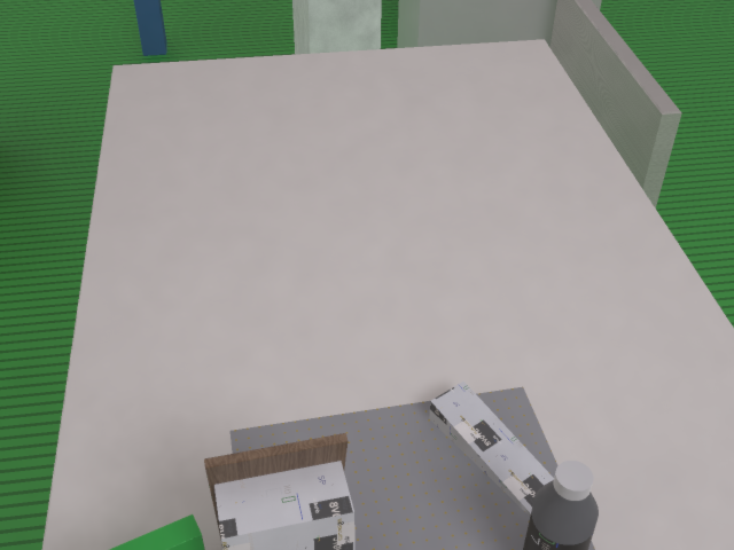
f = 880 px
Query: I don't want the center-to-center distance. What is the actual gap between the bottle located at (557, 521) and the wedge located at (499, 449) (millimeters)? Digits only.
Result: 7
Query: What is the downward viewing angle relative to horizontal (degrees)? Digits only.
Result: 41
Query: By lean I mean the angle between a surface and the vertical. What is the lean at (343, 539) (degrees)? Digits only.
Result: 0
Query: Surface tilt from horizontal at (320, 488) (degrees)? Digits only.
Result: 0
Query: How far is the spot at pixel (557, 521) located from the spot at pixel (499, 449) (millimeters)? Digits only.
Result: 172
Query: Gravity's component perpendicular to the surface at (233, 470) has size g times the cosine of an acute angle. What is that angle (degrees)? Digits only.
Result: 75
